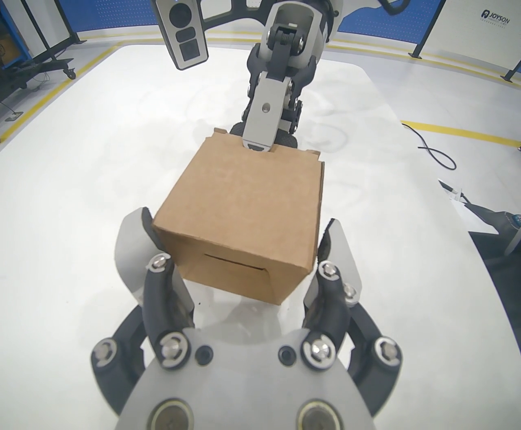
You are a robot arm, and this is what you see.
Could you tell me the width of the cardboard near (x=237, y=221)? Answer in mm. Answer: Approximately 79 mm.
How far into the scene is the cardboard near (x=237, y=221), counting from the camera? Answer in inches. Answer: 3.8 in.
